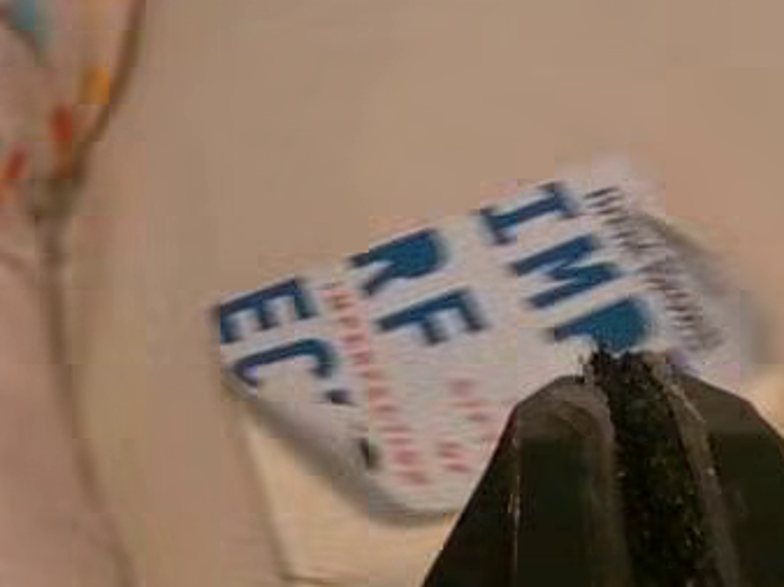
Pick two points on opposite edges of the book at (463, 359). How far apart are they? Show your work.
Real span ~ 17.8 cm
Endpoints: (269, 431), (715, 267)
Span in pixels = sqrt((715 - 269)**2 + (431 - 267)**2) = 475 px
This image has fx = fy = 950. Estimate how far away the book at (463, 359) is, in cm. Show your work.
Distance from the camera = focal length * real span / span in pixels = 950 * 17.8 / 475 = 35.6 cm
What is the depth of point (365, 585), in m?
0.324
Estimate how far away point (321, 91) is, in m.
0.443
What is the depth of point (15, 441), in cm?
28.6
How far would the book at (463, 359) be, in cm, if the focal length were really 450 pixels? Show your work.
Distance from the camera = focal length * real span / span in pixels = 450 * 17.8 / 475 = 16.9 cm
